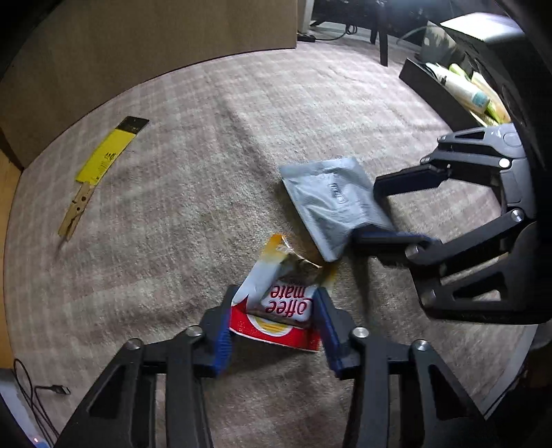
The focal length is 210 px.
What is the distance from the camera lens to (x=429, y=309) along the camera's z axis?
0.09 m

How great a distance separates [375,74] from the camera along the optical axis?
0.840 ft

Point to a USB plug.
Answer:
(59, 389)

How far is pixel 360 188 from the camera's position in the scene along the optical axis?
6.19 inches

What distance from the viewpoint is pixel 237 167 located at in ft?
0.54

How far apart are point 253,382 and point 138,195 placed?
6.55 inches

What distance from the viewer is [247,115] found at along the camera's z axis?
188mm

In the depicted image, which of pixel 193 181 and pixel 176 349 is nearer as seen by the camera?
pixel 176 349

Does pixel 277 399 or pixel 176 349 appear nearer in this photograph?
pixel 176 349

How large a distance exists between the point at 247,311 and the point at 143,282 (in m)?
0.08

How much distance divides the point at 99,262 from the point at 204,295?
3.90 inches

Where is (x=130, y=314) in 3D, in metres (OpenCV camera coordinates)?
(-0.104, 0.058, 0.119)

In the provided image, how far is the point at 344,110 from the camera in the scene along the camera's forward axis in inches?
8.01

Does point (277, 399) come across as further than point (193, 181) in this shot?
No

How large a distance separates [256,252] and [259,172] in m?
0.06

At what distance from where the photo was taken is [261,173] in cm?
16.3

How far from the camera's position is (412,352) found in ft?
0.20

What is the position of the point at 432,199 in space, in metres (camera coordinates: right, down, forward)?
(0.156, -0.034, 0.168)
